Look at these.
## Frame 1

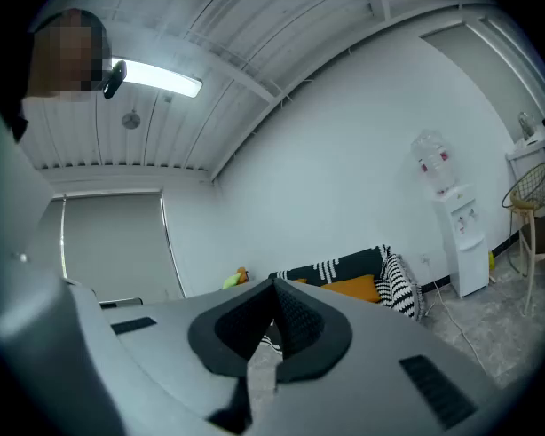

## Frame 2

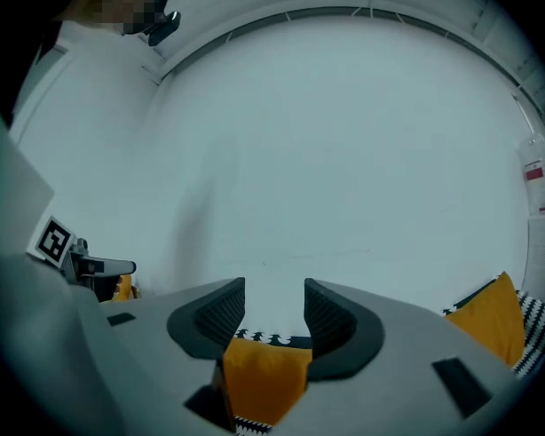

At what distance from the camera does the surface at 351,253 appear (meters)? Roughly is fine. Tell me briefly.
0.3 meters from the camera.
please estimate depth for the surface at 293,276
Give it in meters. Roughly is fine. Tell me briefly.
0.4 meters, roughly.
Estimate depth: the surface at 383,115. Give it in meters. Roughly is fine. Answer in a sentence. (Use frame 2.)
That's 0.3 meters.
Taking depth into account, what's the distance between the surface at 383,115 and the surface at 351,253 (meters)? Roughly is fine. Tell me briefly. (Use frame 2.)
Best guess: 0.5 meters.
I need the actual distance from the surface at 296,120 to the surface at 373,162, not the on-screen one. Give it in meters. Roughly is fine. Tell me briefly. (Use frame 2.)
About 0.3 meters apart.
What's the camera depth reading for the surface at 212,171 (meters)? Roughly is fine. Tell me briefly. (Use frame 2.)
Approximately 0.5 meters.
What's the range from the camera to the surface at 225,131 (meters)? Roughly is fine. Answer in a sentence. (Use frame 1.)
I'd say 1.8 meters.
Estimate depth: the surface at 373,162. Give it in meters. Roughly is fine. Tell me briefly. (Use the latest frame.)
Roughly 0.3 meters.
